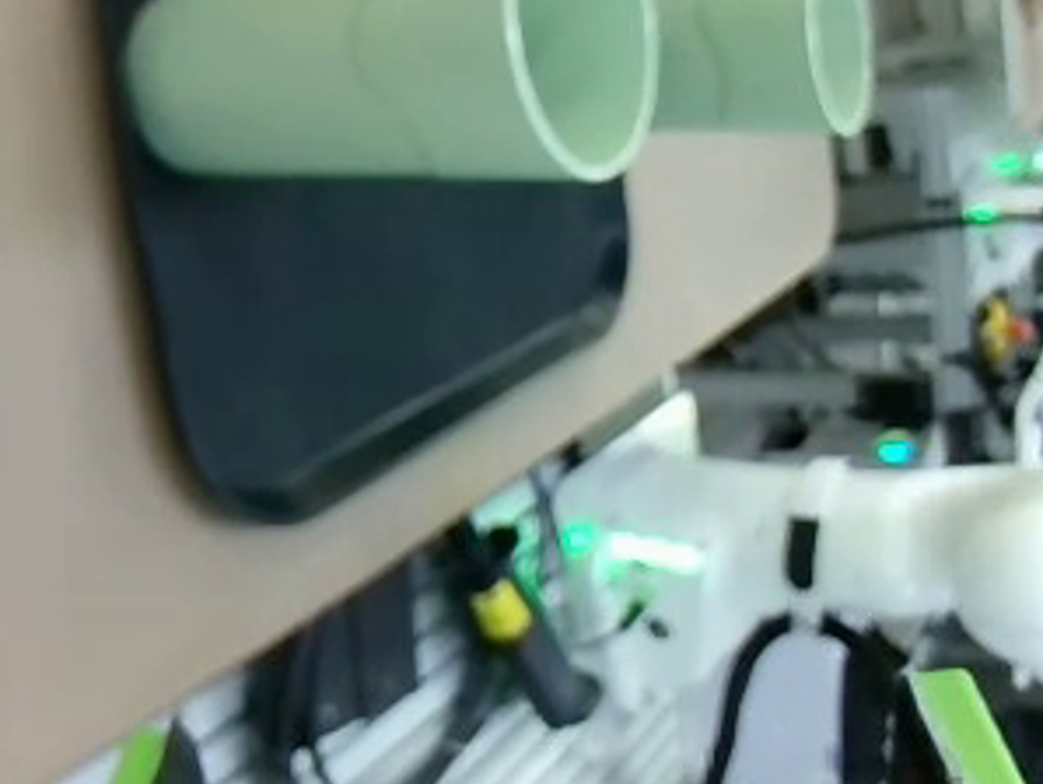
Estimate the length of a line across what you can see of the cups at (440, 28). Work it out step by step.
Physical span ≈ 17.4 cm
Edges: (131, 28), (659, 28)
Apparent span = 659 - 131 = 528 px
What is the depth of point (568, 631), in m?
0.923
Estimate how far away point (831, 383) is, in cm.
242.6
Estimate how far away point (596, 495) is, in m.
0.964
